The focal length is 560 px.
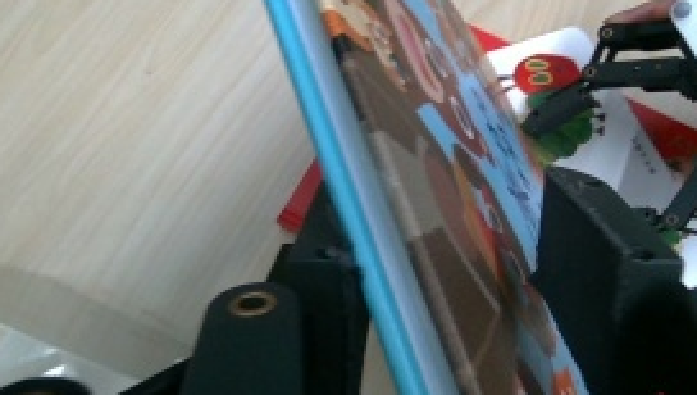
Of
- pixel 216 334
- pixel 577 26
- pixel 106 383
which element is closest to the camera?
pixel 216 334

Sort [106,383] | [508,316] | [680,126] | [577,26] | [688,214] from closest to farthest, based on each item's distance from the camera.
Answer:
[508,316]
[688,214]
[106,383]
[680,126]
[577,26]

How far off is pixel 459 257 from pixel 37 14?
0.392m

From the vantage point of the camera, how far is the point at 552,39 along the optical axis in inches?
14.09

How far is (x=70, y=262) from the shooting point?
1.082ft

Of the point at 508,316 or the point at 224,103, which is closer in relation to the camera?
the point at 508,316

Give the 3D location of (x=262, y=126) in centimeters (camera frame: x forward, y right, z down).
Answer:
(35.2, -5.2, -4.4)

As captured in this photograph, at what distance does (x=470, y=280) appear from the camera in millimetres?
83

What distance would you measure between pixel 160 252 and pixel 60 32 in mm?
166

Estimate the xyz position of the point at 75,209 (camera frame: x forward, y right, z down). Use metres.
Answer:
(0.339, -0.156, 0.006)

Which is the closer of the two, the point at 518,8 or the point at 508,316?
the point at 508,316

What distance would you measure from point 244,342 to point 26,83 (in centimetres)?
36.5

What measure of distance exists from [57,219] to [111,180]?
3.5cm

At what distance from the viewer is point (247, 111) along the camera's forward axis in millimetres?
356

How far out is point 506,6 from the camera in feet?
1.234

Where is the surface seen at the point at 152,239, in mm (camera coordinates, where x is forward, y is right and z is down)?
(332, -110, 24)

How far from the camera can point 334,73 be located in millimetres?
81

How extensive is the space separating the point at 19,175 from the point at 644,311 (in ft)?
1.180

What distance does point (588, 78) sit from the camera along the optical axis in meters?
0.283

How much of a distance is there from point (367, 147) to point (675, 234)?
277mm

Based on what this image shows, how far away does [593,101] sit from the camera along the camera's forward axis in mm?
292

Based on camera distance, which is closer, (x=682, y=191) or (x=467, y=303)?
(x=467, y=303)

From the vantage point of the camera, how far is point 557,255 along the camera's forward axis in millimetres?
97
